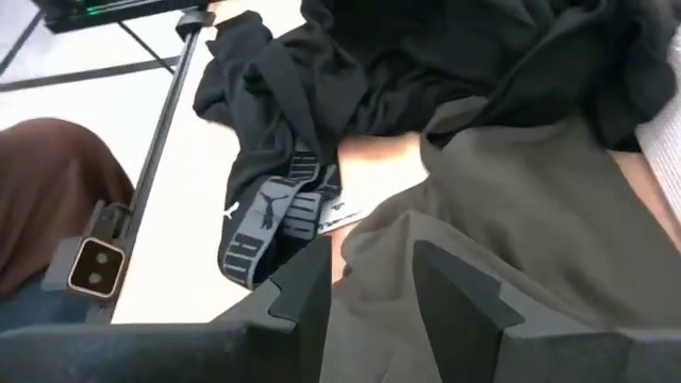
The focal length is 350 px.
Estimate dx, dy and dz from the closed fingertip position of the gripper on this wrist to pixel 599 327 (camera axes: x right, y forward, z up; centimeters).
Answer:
(13.4, 8.2, -5.6)

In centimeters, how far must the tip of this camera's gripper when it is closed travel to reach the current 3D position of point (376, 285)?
10.3

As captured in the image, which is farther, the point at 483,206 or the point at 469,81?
the point at 469,81

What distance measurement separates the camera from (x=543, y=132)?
266mm

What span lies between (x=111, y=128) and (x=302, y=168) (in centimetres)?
164.3

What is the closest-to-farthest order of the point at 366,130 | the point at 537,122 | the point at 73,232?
the point at 537,122 → the point at 366,130 → the point at 73,232

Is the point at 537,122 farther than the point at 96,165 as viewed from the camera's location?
No

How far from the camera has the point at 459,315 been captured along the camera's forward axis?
2.91 inches

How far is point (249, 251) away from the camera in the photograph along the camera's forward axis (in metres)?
0.25

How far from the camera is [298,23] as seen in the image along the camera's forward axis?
461 mm

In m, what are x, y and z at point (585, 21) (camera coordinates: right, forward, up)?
(0.161, 0.225, 0.114)

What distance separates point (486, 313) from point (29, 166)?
0.75 meters

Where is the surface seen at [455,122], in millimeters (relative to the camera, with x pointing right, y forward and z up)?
(96, 289, 60)

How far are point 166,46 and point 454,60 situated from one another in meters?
1.95

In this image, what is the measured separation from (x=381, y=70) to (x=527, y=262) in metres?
0.23

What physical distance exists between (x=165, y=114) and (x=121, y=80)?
65.88 inches

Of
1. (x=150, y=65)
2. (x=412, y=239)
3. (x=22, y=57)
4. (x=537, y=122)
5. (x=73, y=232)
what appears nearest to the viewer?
(x=412, y=239)

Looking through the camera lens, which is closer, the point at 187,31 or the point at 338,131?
the point at 338,131

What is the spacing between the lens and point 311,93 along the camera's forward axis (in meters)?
0.33

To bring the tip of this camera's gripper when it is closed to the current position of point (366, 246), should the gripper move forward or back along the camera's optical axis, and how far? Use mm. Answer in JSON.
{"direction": "forward", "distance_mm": 128}

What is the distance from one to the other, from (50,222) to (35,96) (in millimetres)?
1794

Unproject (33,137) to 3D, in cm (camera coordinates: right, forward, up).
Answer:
(-52.4, 58.1, 9.6)

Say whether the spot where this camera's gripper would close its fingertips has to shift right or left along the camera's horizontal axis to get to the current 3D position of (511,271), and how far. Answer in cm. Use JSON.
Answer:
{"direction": "right", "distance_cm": 9.5}

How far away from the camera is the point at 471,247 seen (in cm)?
21.6

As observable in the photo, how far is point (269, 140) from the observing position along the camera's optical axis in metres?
0.33

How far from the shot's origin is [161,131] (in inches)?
16.09

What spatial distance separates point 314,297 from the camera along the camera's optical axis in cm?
7.0
